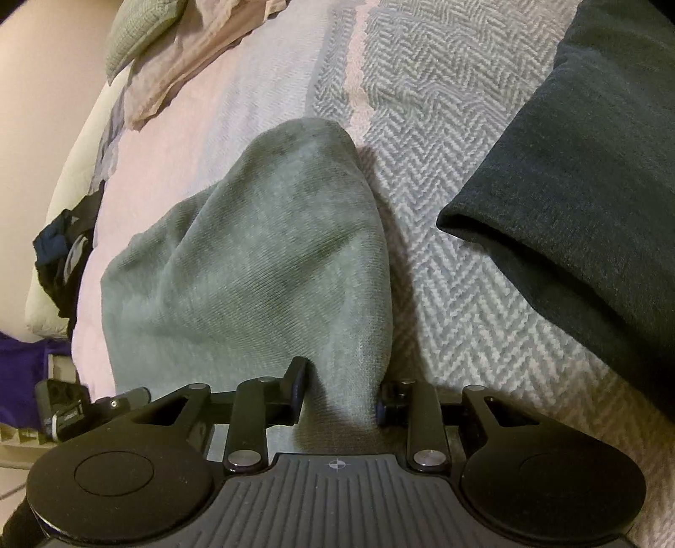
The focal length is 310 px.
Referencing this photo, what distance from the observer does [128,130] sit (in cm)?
84.0

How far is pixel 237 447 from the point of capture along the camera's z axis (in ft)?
0.20

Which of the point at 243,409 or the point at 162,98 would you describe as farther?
the point at 162,98

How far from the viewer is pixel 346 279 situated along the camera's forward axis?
0.400 feet

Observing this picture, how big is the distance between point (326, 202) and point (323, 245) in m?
0.02

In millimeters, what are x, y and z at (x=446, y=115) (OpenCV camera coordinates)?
(62, -96, 145)

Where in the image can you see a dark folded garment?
[591, 160]

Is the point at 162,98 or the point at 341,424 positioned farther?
the point at 162,98

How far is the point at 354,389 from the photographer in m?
0.11

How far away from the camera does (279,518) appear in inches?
1.67

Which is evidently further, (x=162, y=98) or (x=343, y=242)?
(x=162, y=98)

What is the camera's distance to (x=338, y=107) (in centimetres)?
19.8

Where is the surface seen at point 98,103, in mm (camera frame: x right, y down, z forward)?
(-1260, -1009, 1102)

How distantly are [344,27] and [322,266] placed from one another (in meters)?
0.24

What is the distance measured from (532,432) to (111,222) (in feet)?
2.87

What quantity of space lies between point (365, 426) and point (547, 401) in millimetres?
73

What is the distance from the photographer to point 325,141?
0.467ft

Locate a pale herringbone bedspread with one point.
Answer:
[443, 139]

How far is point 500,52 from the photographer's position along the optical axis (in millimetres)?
125
